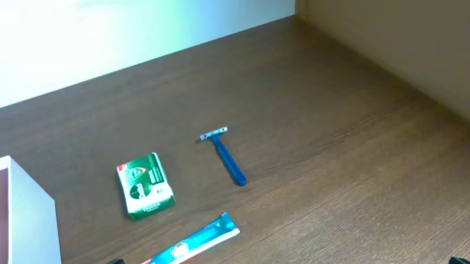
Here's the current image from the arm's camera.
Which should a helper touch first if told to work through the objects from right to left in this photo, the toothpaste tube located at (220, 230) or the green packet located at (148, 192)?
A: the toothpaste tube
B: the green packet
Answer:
A
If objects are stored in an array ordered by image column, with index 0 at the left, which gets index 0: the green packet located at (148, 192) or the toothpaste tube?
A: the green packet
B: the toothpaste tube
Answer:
A
